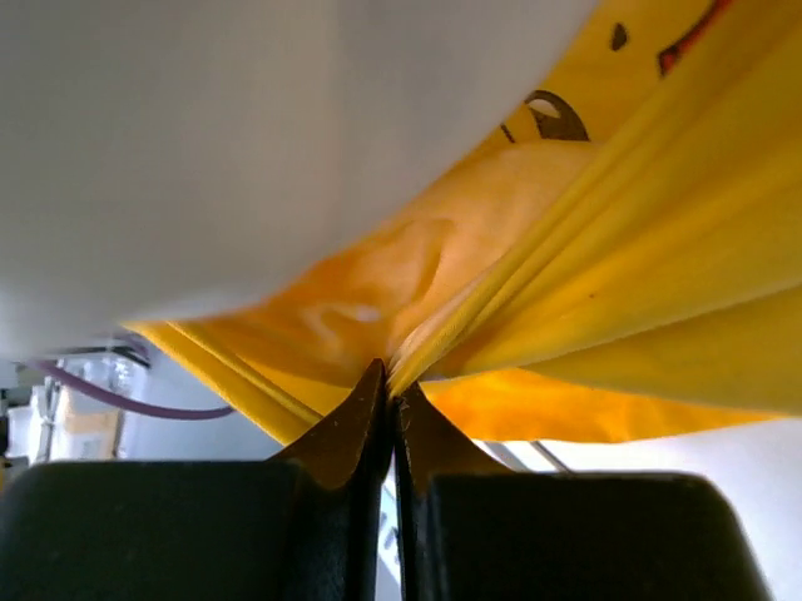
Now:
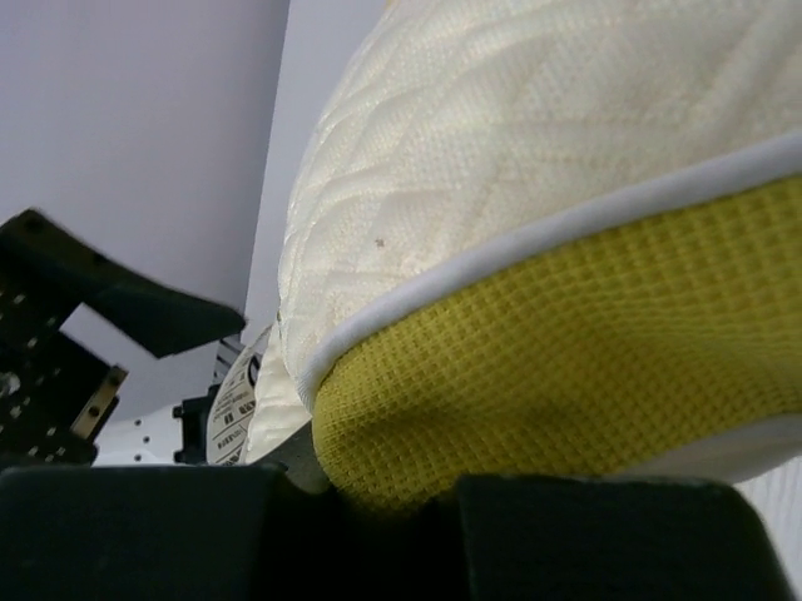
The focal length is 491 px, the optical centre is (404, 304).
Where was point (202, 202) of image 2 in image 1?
out of view
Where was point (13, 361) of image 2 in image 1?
out of view
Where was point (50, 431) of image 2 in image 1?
out of view
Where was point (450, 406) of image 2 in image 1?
moved
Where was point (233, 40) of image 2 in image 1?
out of view
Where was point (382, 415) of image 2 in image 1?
moved
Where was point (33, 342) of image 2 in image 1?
out of view
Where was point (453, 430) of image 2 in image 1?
moved
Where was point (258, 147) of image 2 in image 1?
out of view
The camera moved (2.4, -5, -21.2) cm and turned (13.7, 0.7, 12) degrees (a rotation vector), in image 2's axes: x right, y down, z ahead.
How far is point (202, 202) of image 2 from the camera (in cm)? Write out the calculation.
Same point in image 1: out of view, so can't triangulate
Estimated depth: about 78.8 cm
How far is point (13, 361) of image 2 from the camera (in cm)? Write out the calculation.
Same point in image 1: out of view, so can't triangulate
Estimated depth: about 23.1 cm
